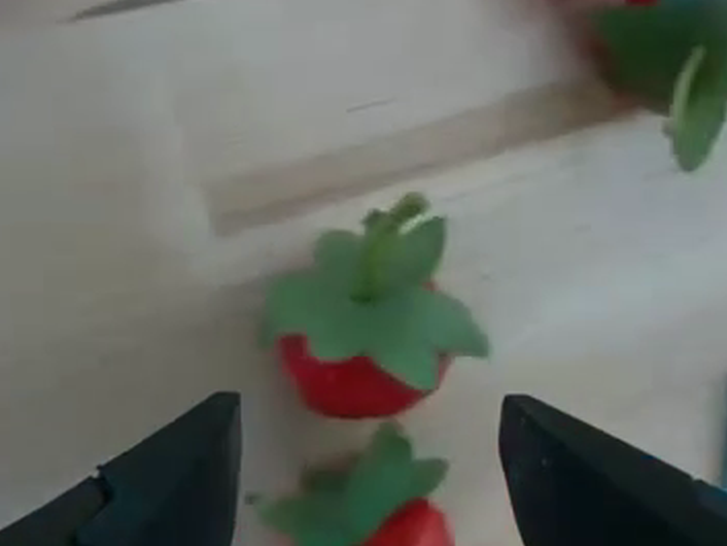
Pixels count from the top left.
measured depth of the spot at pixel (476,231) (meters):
0.150
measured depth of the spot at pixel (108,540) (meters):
0.058
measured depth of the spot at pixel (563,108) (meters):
0.156
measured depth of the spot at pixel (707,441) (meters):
0.184
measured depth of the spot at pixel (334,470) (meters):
0.142
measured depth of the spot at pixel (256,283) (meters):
0.132
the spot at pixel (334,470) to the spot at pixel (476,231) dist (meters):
0.061
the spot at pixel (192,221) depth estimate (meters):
0.126
